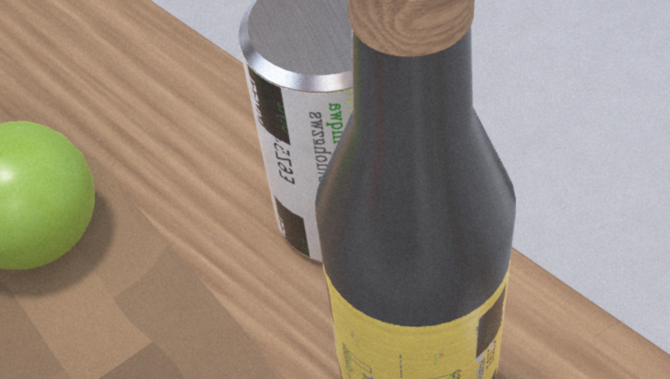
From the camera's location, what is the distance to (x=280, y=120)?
376 mm

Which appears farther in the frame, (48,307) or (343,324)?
(48,307)

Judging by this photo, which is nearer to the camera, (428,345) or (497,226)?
(497,226)

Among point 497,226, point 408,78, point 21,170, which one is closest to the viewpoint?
point 408,78

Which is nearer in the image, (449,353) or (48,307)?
(449,353)

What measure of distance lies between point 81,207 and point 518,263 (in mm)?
195

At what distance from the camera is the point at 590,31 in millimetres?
1518

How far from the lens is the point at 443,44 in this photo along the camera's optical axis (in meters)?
0.227

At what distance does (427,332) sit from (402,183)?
0.197ft

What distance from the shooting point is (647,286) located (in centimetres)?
124.2

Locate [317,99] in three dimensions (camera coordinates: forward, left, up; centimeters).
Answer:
(35.8, 0.6, 3.3)

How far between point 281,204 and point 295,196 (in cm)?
1.9

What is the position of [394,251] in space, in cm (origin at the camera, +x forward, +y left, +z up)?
(27.4, -1.6, -1.7)

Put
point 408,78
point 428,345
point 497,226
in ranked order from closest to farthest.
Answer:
point 408,78 → point 497,226 → point 428,345

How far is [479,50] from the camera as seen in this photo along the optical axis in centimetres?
151.2

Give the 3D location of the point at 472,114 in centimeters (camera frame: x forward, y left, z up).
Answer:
(26.0, -3.6, 2.0)

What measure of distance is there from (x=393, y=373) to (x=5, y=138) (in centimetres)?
20.8

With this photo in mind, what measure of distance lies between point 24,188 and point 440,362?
200 mm

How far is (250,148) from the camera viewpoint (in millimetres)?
496

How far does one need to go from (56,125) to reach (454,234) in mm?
305

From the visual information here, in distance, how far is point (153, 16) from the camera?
56.0cm

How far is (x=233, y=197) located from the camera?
0.478m

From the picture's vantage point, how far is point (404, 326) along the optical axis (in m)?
0.298
